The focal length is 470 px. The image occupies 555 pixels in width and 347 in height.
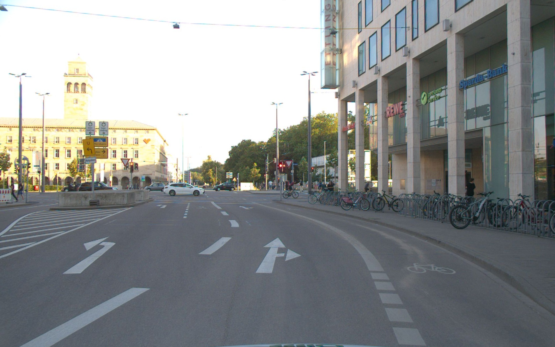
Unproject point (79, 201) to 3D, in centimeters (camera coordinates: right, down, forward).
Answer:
(-1146, 164, 2646)

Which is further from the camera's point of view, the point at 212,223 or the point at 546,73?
the point at 546,73

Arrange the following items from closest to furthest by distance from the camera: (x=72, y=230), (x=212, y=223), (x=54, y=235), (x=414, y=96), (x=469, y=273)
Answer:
(x=469, y=273) < (x=54, y=235) < (x=72, y=230) < (x=212, y=223) < (x=414, y=96)

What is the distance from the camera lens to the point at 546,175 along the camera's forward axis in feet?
87.7

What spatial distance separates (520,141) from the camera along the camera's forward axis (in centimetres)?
2006

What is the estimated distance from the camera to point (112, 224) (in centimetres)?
1528

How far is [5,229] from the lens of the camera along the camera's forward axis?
1430 cm

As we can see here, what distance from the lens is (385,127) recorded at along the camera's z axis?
115 feet

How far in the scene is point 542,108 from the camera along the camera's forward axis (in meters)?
23.3

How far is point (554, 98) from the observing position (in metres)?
22.5

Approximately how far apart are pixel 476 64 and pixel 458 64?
449cm

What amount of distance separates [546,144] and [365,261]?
912 inches

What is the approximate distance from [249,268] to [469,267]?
3777mm

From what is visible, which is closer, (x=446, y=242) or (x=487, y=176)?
(x=446, y=242)

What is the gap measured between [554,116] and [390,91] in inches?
643

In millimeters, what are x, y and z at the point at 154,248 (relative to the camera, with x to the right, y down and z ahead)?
(-2675, 1552, 9773)

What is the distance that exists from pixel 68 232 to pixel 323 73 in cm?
3456

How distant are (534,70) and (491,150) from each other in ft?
16.9

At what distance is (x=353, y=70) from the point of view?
4140 centimetres

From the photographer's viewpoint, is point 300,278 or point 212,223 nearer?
point 300,278

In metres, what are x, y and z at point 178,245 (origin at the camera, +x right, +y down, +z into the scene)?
(-2.28, 1.57, 10.25)

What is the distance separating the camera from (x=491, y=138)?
2733 centimetres

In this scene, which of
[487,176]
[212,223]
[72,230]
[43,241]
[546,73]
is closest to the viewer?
[43,241]
